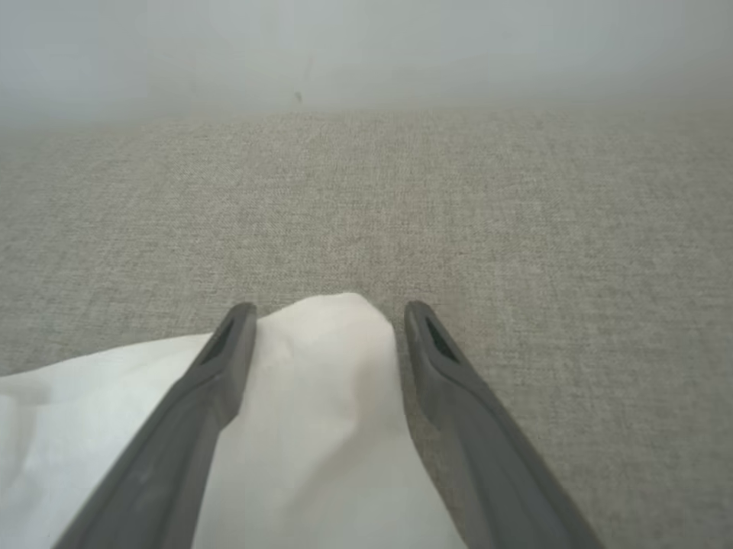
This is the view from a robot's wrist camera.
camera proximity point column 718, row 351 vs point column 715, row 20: point column 718, row 351
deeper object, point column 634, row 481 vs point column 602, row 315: point column 602, row 315
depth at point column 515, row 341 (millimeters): 132
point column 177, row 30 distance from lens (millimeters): 222
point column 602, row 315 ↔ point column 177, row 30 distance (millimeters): 277
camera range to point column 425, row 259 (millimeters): 146
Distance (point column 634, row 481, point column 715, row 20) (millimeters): 285
